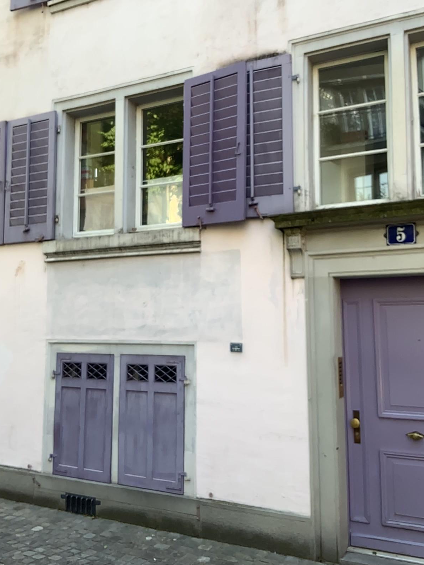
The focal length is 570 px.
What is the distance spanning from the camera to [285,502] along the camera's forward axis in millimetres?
4449

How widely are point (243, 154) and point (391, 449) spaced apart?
260 centimetres

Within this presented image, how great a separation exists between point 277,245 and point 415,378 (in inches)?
57.3

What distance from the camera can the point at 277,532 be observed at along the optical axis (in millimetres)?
4466

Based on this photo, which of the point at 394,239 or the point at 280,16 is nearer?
the point at 394,239

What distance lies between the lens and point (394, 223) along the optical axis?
4.26 metres

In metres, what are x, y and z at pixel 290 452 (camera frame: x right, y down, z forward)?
(0.61, 1.31, 4.46)

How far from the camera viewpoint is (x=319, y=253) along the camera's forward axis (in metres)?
4.47

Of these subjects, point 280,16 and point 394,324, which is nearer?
point 394,324

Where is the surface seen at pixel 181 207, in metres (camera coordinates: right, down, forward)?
(-0.26, -0.65, 4.96)

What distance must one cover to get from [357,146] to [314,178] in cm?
42

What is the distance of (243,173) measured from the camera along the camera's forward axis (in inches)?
187

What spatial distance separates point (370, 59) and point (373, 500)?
11.2ft

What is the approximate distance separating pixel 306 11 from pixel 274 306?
245 cm

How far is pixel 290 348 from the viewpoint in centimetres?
450

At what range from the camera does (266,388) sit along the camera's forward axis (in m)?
4.60

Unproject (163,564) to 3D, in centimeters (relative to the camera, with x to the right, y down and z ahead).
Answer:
(-35, 204, 422)

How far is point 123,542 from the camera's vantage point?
4.65 metres

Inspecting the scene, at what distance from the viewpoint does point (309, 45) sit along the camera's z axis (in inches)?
182

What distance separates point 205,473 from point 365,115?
322cm
